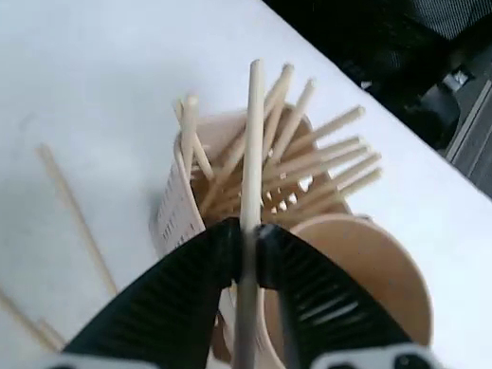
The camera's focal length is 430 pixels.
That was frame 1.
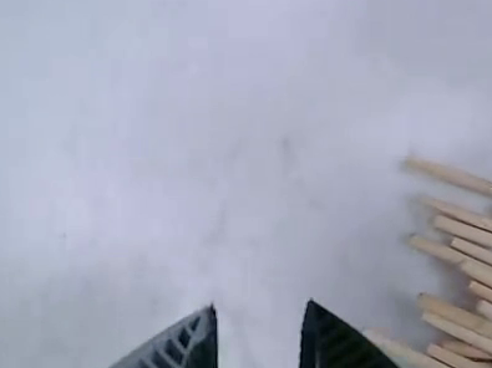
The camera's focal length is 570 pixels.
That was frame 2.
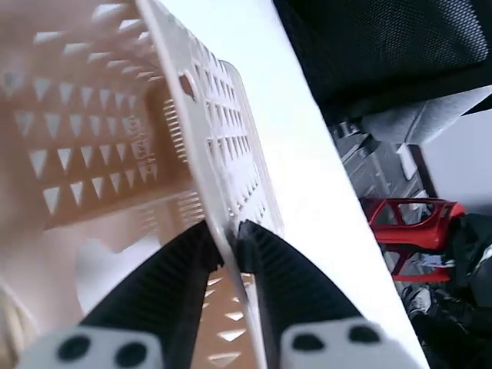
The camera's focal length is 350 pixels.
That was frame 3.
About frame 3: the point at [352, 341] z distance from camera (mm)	76
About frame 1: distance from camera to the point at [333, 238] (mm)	211
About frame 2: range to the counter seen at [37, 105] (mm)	230
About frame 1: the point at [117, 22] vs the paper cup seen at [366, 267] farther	point at [117, 22]
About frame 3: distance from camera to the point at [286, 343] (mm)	75
